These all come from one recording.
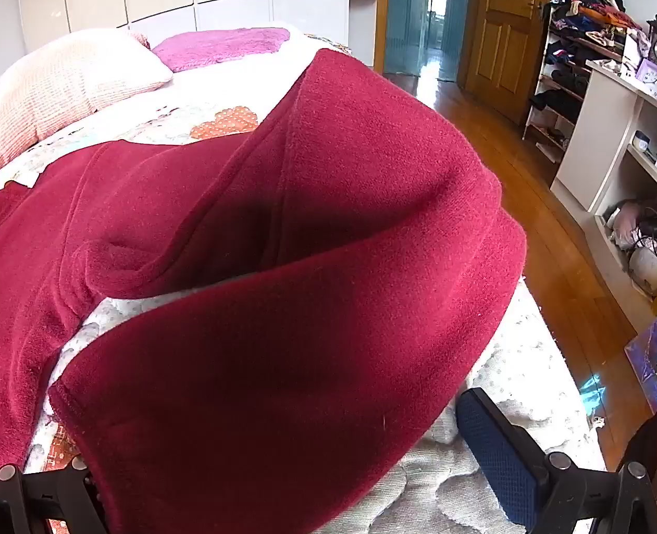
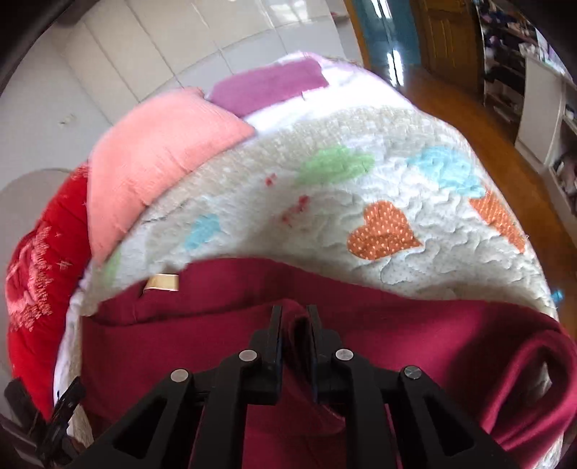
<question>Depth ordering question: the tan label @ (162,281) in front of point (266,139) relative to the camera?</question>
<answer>Yes</answer>
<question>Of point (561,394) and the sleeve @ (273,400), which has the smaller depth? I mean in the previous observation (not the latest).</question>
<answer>The sleeve @ (273,400)</answer>
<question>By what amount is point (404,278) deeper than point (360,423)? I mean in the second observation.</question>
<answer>0.086 m</answer>
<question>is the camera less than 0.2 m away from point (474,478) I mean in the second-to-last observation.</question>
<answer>Yes</answer>
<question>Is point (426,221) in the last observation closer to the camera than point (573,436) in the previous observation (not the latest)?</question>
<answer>No</answer>
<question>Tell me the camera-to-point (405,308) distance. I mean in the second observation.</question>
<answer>0.115 m</answer>
